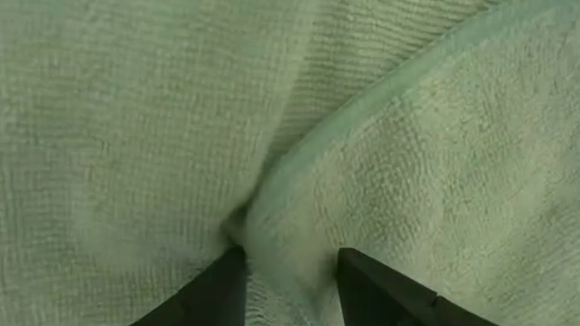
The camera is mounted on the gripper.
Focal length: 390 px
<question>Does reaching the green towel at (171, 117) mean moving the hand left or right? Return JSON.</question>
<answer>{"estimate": "left"}</answer>
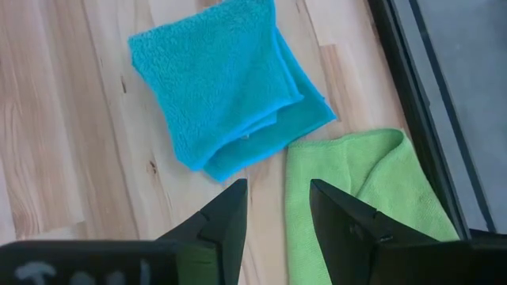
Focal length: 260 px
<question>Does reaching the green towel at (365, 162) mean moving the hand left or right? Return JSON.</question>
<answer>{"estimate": "right"}</answer>
